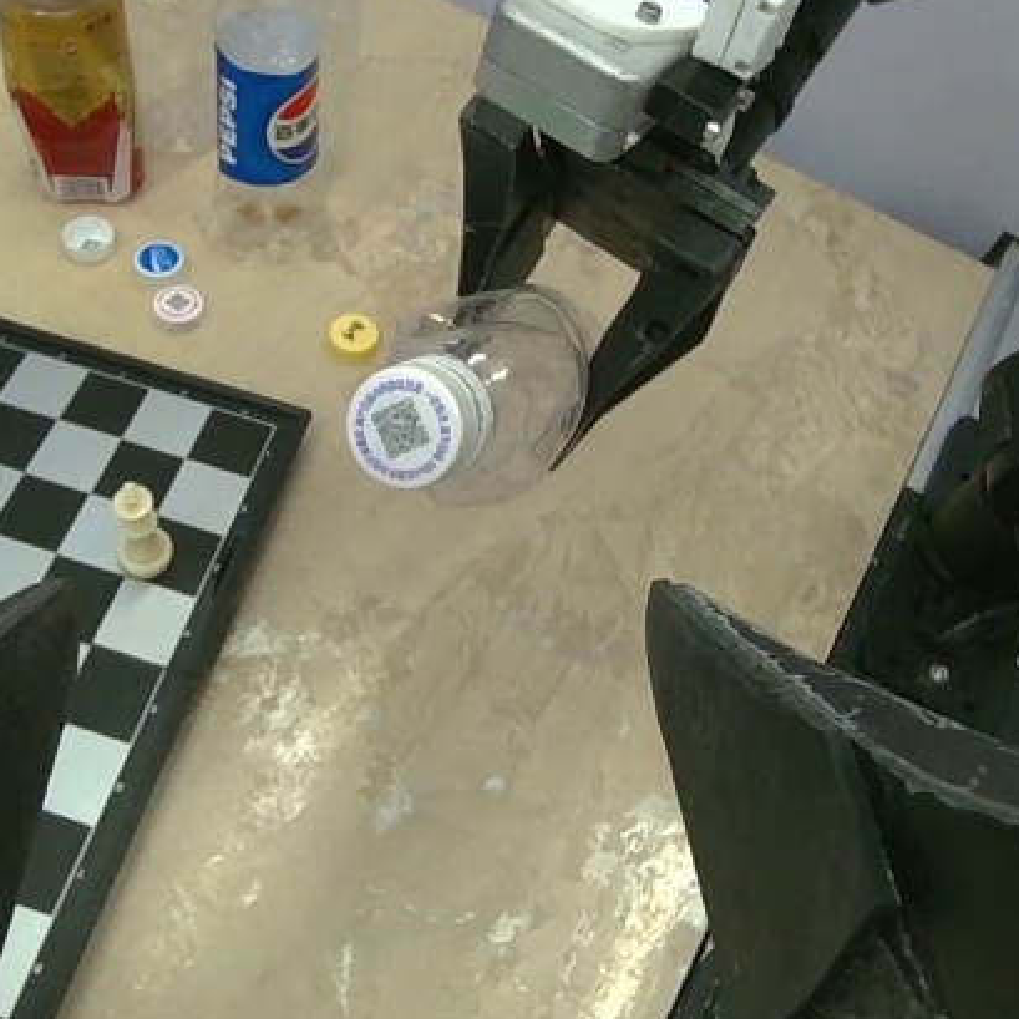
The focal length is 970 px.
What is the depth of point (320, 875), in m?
0.413
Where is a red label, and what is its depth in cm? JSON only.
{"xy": [75, 148], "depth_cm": 58.6}
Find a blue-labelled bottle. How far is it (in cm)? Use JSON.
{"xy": [267, 71], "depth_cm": 49.9}
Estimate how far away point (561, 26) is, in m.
0.221
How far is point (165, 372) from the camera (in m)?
0.529
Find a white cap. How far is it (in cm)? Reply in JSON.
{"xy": [427, 434], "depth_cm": 22.4}
